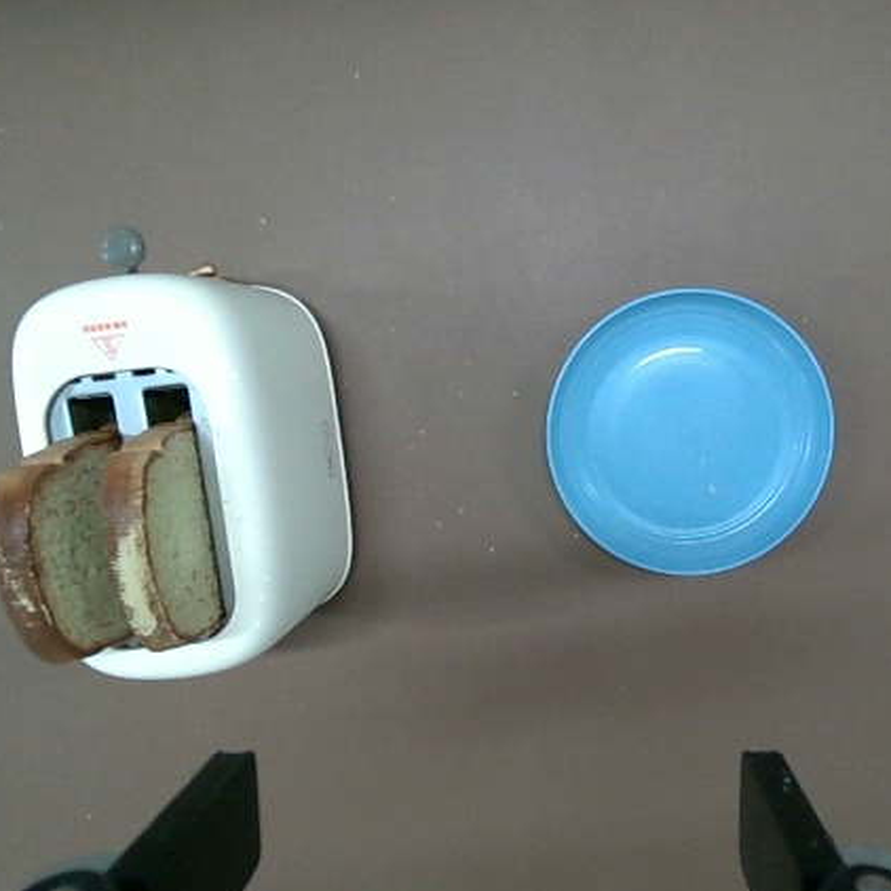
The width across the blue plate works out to 200 mm.
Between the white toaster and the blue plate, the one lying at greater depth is the blue plate.
